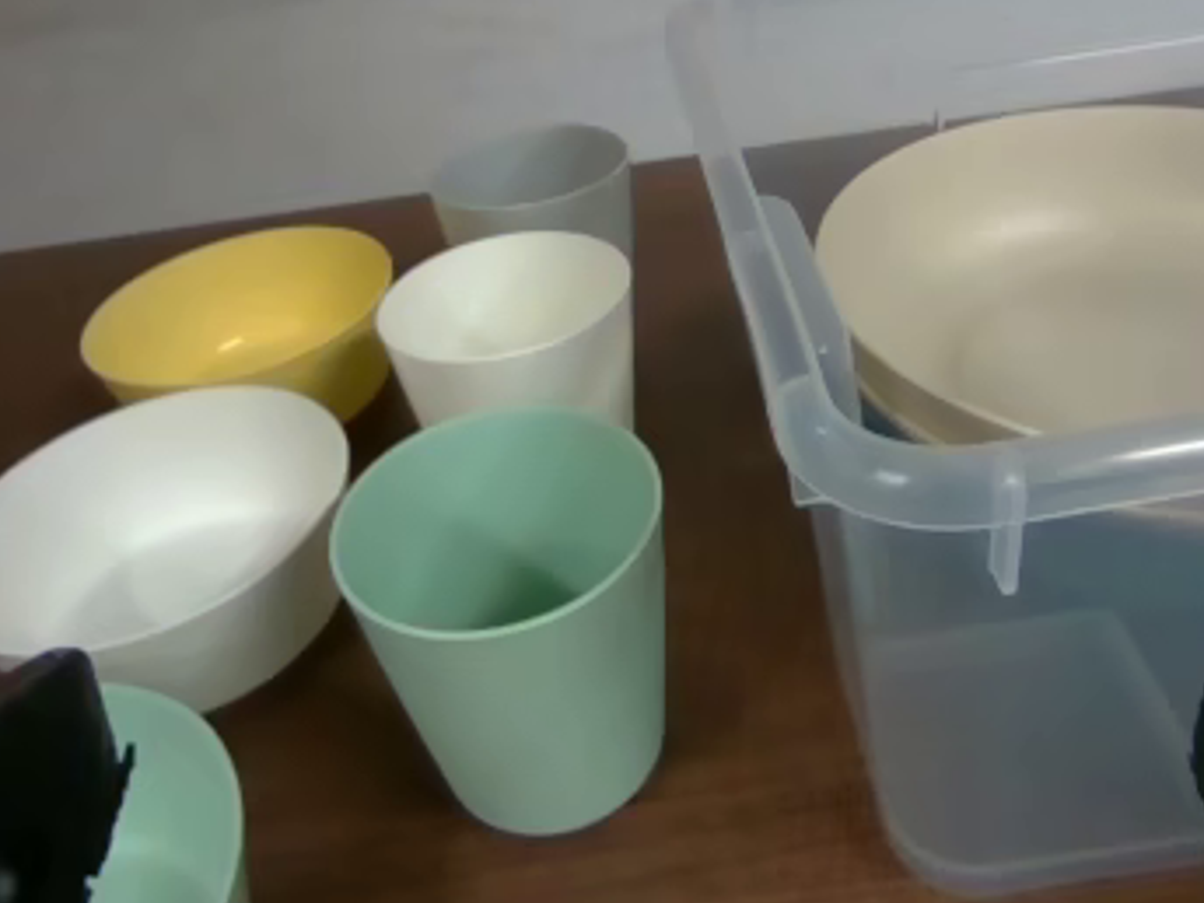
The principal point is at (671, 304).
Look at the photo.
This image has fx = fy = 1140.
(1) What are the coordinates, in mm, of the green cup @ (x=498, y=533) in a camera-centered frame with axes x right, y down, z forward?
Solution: (-45, 59, 294)
